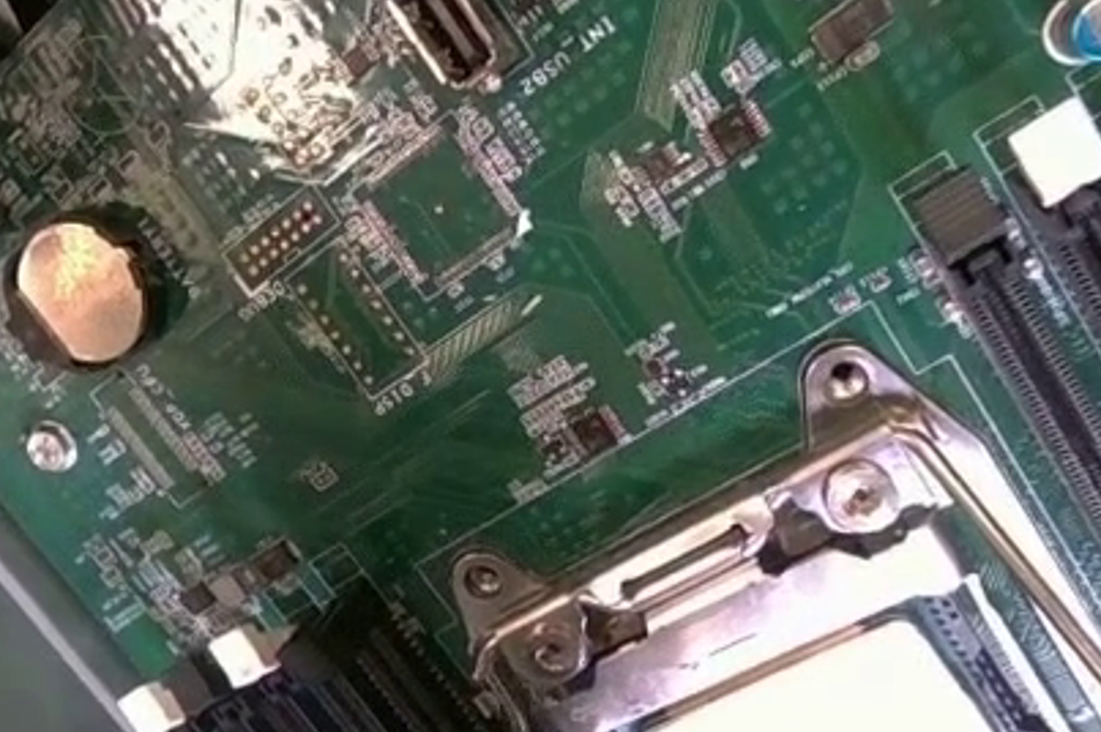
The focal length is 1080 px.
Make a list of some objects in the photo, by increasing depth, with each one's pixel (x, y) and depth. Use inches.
metal screw: [859, 498]; 5.2 in
metal screw: [848, 381]; 5.2 in
metal screw: [553, 648]; 5.9 in
metal screw: [482, 577]; 6.2 in
metal screw: [50, 446]; 6.5 in

